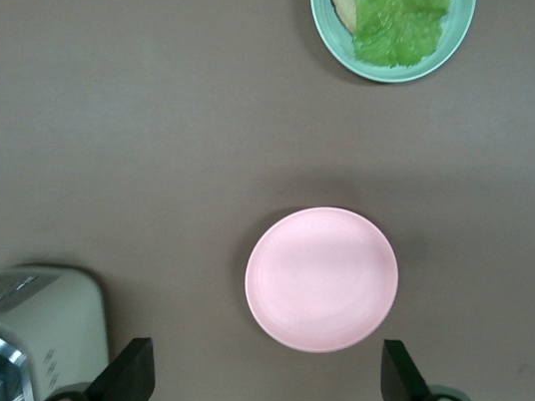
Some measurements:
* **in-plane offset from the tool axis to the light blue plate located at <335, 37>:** right: 6.3 cm, then up: 25.1 cm
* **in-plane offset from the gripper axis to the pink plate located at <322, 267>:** right: 5.1 cm, then down: 3.6 cm
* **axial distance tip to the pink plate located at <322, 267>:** 34.7 cm
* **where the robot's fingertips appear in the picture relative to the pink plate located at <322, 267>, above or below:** below
